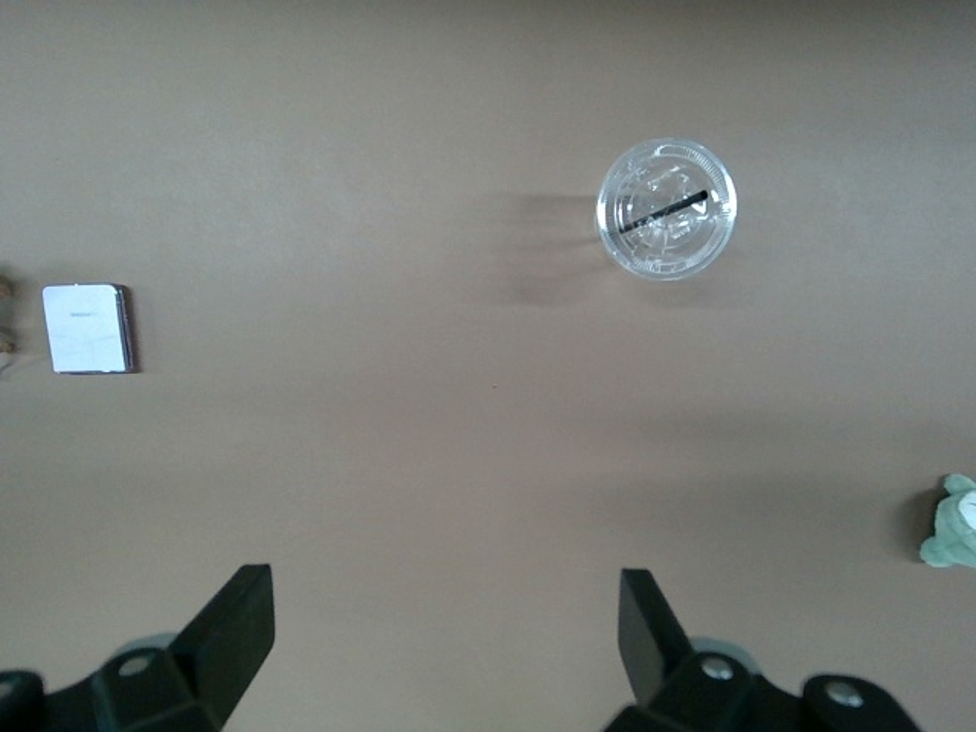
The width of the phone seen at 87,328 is 8 cm.
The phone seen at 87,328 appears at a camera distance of 56 cm.
